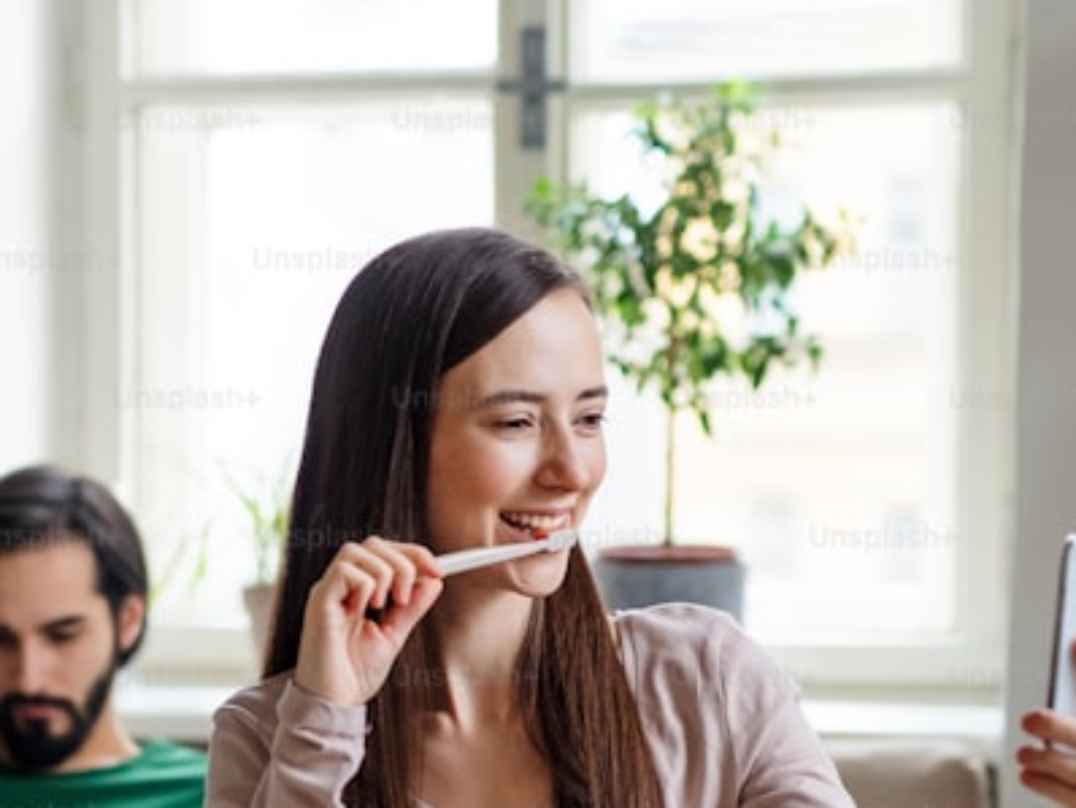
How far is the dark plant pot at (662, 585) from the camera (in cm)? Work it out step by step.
Endpoints: (597, 573), (745, 583)
True span ≈ 15.8 cm
Span in the image = √((745 - 597)² + (583 - 573)²) = 148 px
Focal length ≈ 2760 px
Distance = focal length · true span / span in the image = 2760 · 15.8 / 148 = 294.6 cm
